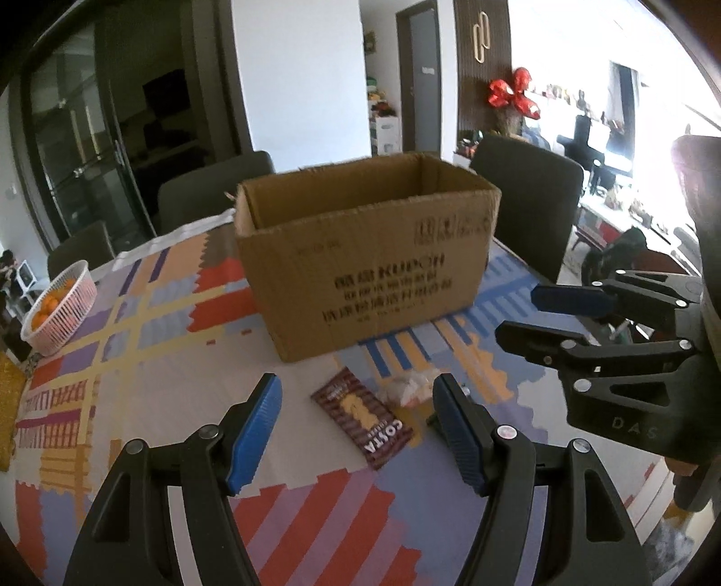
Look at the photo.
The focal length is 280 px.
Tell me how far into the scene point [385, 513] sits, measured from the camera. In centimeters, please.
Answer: roughly 17.0 cm
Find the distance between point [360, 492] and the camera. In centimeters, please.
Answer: roughly 18.4 cm
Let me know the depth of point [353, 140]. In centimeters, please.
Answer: roughly 125.4 cm
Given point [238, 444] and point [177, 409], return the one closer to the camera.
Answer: point [238, 444]
